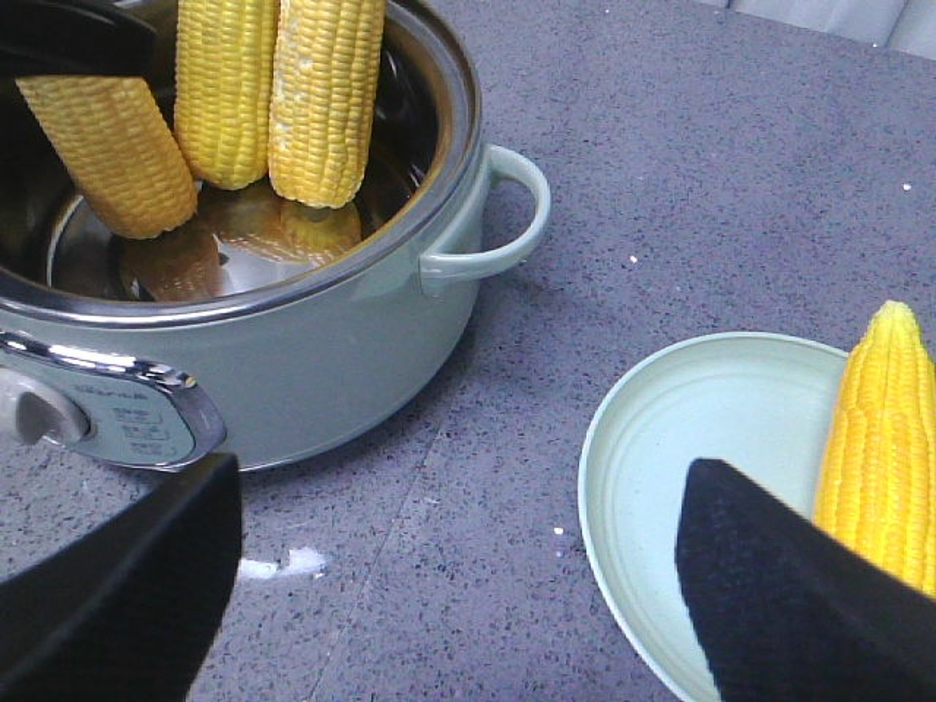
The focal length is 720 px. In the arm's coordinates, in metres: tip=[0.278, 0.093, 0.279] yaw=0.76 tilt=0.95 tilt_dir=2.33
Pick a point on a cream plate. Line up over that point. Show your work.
Cream plate: at (746, 398)
Spot straight below the gripper: (457, 688)
Gap right in the image ≈ 0.147 m
Gap up in the image ≈ 0.134 m
Image right, in the arm's axes = (cos(yaw), sin(yaw)) = (cos(0.76), sin(0.76)) = (0.725, 0.689)
Image up, in the arm's axes = (-sin(yaw), cos(yaw)) = (-0.689, 0.725)
Move = gap right × image right + gap up × image up = 0.147 × (0.725, 0.689) + 0.134 × (-0.689, 0.725) = (0.014, 0.198) m
New position = tip + move = (0.278, 0.093) + (0.014, 0.198) = (0.292, 0.291) m
Distance to move = √(0.014² + 0.198²) = 0.198 m
Lined up before moving (within 0.02 m)? 0.198 ≥ 0.02, so no
